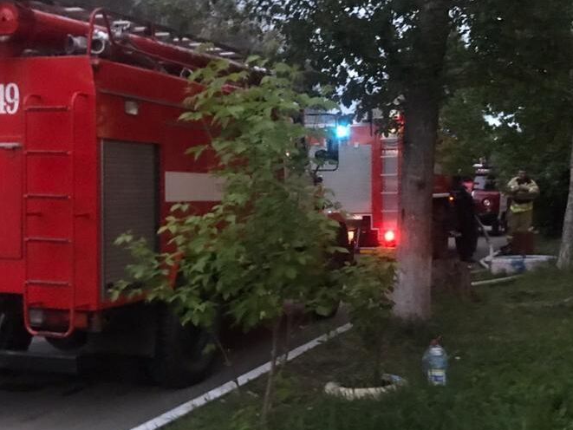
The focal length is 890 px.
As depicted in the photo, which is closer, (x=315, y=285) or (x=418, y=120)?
(x=315, y=285)

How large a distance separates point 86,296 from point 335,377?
212cm

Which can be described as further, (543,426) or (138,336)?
(138,336)

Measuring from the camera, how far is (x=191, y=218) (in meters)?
5.08

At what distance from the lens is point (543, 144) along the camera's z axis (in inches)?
528

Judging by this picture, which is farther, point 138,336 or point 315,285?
point 138,336

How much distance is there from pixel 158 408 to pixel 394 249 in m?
4.00

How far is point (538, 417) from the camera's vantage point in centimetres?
545

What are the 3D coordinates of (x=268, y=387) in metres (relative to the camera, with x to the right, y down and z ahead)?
(-0.11, 1.02, 5.31)

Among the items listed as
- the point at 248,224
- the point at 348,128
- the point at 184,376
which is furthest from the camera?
the point at 348,128

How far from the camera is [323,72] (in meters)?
8.02

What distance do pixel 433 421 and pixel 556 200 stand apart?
13970 mm

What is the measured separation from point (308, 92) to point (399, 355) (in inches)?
96.2

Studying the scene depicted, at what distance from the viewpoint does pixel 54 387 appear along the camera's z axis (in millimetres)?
7877

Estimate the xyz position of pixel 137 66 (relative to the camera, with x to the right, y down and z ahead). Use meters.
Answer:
(-1.18, -1.18, 7.15)

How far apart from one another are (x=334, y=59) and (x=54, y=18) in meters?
2.49

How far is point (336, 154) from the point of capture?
10.5 meters

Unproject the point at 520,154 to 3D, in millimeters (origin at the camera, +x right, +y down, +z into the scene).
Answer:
(4023, -1035, 15240)

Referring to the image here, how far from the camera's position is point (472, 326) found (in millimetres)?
9073

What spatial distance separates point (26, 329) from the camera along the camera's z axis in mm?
6648

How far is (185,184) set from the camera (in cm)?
750

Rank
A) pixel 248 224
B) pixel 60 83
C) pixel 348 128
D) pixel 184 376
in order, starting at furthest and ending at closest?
pixel 348 128 > pixel 184 376 > pixel 60 83 > pixel 248 224

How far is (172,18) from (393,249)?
360cm
